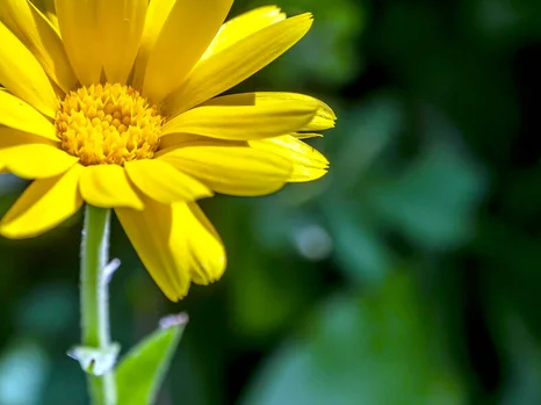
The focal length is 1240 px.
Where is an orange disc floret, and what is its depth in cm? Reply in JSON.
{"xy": [108, 124], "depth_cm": 14.8}
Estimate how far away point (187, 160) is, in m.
0.137
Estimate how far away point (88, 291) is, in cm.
14.5
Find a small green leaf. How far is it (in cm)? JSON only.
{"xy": [95, 358], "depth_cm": 14.6}
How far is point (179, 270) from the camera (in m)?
0.132
